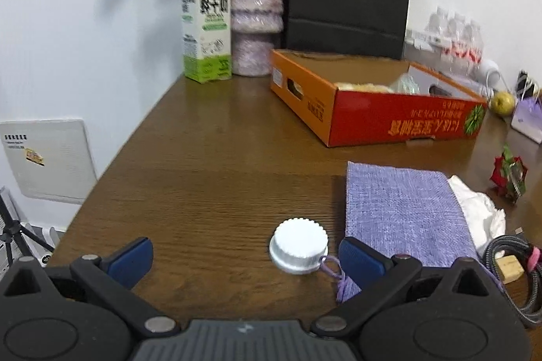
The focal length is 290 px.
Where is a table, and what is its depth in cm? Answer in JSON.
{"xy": [208, 161], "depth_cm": 30.4}
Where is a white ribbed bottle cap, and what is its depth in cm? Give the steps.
Pixel: (299, 251)
Edges: (273, 233), (322, 258)
Size in pixels = sqrt((322 - 273)^2 + (258 - 233)^2) = 55 px
Actual size ≈ 3.7 cm
Distance from the camera = focal length * actual size / size in pixels = 290 * 3.7 / 55 = 19.5 cm
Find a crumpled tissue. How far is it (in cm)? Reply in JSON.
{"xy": [479, 212], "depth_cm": 21.2}
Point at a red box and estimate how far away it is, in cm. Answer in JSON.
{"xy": [377, 106], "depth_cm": 31.0}
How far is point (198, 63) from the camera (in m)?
0.517
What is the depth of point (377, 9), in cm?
49.2
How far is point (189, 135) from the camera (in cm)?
35.5
